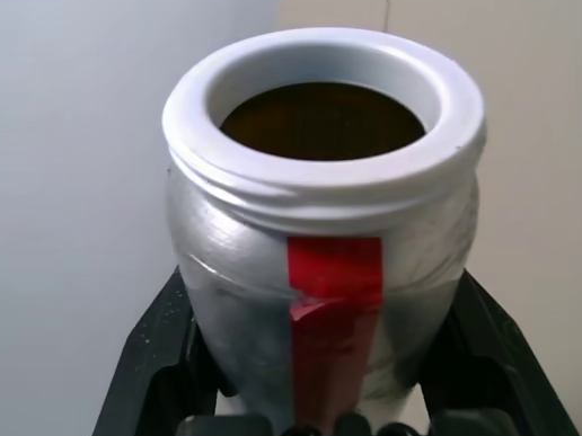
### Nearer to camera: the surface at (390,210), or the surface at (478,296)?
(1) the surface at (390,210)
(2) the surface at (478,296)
1

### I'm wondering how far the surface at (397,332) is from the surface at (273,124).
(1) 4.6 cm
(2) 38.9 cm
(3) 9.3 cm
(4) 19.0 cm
1

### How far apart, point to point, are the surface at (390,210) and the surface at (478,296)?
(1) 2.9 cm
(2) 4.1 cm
2

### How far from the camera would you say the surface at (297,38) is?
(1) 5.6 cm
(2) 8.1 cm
2

